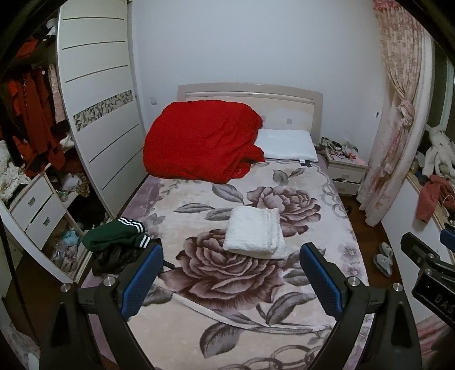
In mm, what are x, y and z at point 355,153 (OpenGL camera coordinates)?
(1161, 297, -1285)

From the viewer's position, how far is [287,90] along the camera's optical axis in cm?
118.3

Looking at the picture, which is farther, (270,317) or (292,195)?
(292,195)

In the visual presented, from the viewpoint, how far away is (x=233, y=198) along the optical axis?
93.0cm

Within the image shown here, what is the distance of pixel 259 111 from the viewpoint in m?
1.302

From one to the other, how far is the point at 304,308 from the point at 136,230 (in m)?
0.713

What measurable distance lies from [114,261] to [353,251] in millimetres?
1023

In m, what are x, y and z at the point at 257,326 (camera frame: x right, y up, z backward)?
(0.094, -0.437, -0.413)

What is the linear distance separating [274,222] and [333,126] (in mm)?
1196

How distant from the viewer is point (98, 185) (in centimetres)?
108.1

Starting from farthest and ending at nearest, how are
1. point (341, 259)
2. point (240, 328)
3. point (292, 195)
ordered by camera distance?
1. point (292, 195)
2. point (341, 259)
3. point (240, 328)

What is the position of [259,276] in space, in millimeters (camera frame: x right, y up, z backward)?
(116, -329, -568)

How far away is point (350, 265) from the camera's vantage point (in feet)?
1.846

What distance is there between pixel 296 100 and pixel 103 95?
4.917ft

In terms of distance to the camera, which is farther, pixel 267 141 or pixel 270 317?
pixel 267 141

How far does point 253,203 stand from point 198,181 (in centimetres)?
36.0

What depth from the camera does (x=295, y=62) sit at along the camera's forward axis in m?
1.059

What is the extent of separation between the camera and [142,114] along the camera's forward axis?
1.516m

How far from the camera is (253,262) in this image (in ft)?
2.029

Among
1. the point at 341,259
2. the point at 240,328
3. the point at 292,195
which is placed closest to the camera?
the point at 240,328

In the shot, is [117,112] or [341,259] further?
[117,112]

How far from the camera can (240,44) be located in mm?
1049

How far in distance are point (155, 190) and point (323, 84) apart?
147.3 centimetres
